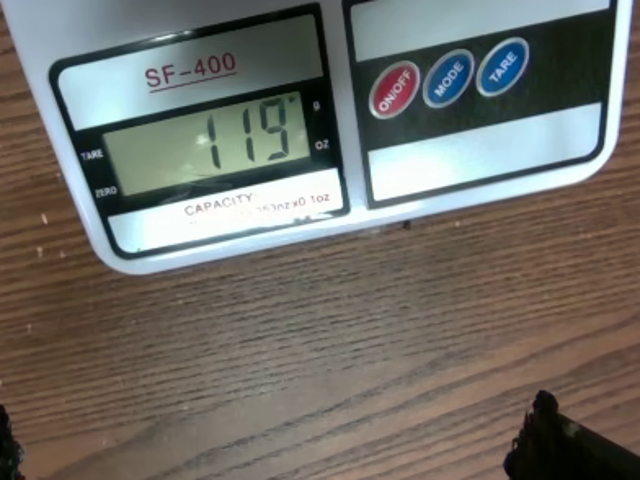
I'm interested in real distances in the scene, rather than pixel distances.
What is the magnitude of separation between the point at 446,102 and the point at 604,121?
46 millimetres

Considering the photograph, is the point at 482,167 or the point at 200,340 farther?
the point at 200,340

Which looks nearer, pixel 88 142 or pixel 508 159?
pixel 88 142

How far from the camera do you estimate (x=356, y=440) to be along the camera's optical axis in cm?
19.7

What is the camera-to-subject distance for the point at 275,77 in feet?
0.441

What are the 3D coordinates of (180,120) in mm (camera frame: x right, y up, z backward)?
(-36, 31, -135)

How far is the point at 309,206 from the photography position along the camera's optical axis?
0.151 metres

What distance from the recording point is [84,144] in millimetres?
133

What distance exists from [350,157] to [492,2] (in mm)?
51

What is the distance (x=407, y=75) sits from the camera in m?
0.140

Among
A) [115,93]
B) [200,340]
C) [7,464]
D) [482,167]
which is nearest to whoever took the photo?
[7,464]

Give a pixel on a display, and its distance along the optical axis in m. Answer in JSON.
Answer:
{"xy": [211, 141], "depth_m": 0.139}

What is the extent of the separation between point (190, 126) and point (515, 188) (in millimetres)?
94

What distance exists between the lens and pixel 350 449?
0.650ft

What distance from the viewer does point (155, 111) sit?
133 mm

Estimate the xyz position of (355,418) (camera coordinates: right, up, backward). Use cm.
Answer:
(1.2, -6.5, -19.4)

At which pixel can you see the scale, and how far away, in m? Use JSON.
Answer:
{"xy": [471, 141], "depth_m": 0.150}

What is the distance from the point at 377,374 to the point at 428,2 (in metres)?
0.120

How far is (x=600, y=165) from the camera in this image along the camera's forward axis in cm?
15.9
